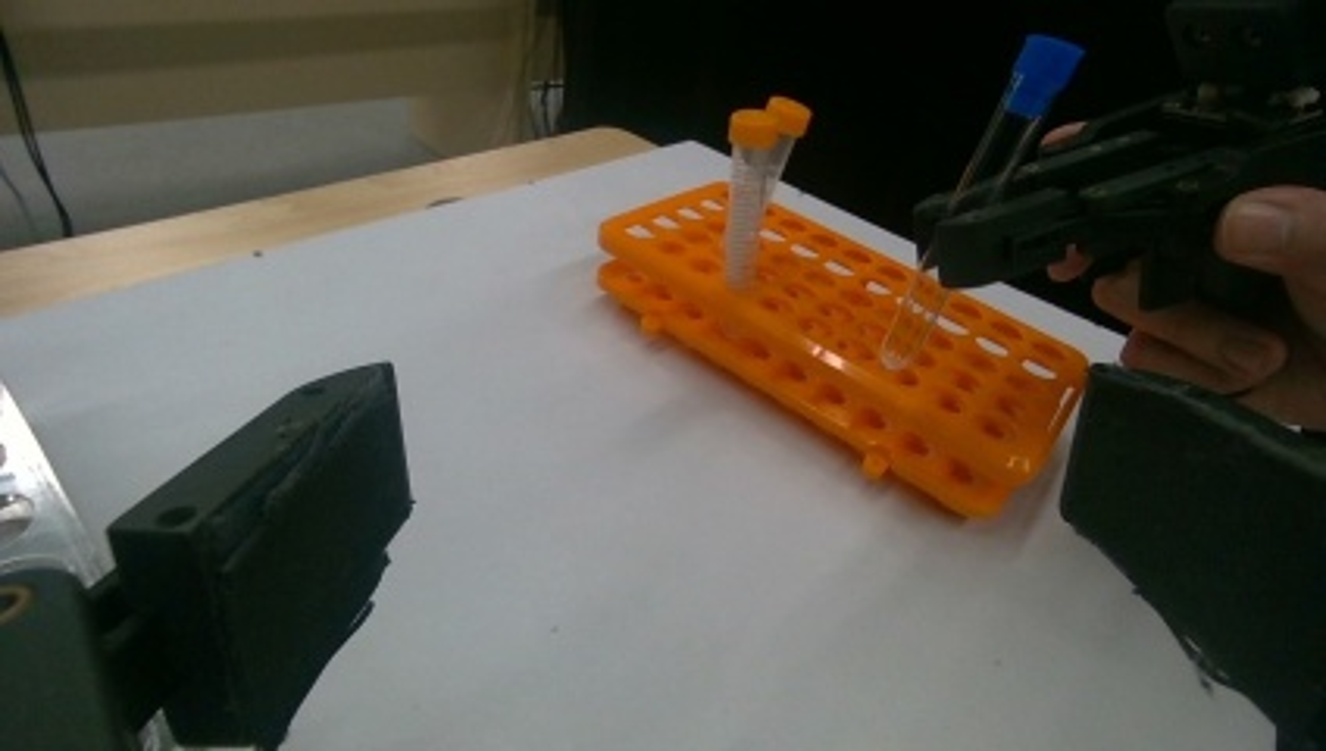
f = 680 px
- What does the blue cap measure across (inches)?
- Around 0.6 inches
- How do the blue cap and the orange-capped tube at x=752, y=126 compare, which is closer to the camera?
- The blue cap
